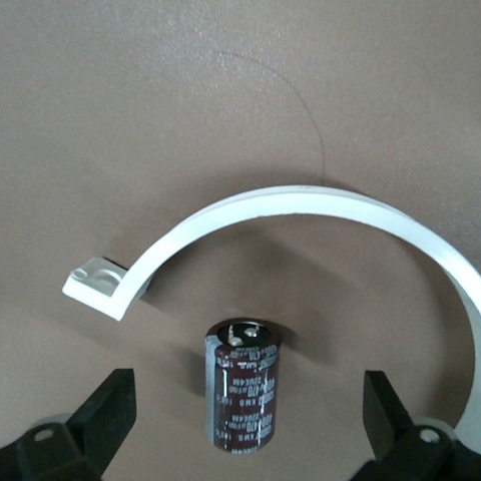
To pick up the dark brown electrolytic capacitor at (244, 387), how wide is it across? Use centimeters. Somewhere near 2.8 centimeters.
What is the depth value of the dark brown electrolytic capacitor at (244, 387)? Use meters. 0.147 meters.
